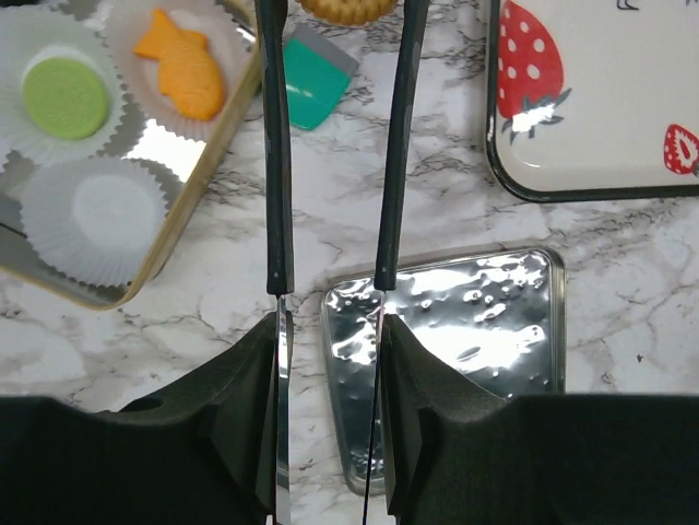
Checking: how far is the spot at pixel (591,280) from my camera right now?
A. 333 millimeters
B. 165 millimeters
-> A.
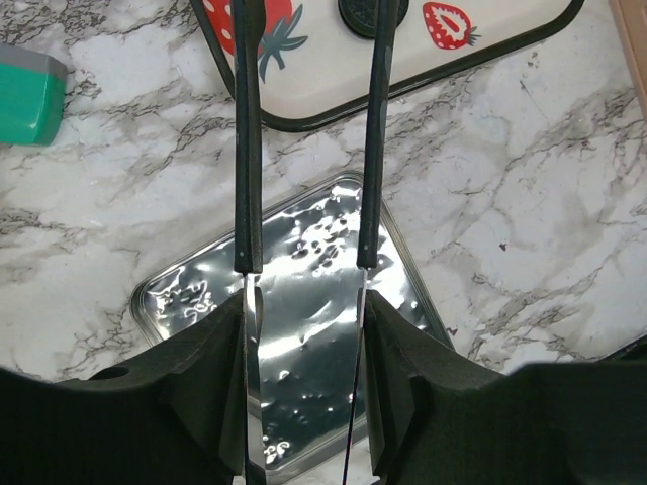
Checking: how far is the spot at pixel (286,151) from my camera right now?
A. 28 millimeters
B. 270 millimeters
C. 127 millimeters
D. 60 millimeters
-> B.
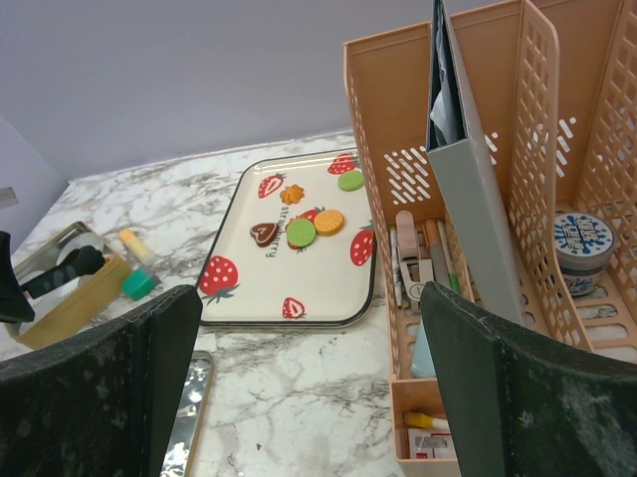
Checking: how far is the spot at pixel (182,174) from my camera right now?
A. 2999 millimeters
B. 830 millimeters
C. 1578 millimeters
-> B.
